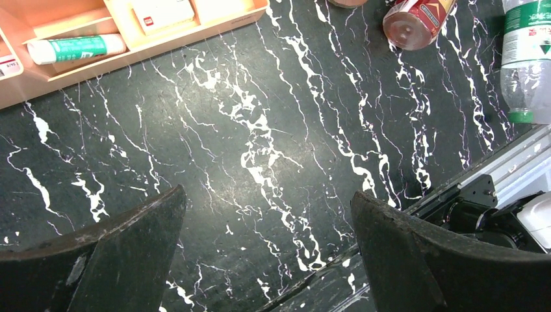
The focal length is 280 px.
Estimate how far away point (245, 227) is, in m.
0.387
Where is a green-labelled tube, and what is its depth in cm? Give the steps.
Position in the image: (75, 47)
Edge pixels: (75, 37), (77, 59)
Apparent size = sqrt((77 - 75)^2 + (59 - 37)^2) = 22 px
Physical size: about 2.0 cm
Distance = focal length * physical size / apparent size = 280 * 2.0 / 22 = 25.5 cm
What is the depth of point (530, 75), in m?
0.477
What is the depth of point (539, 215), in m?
0.362
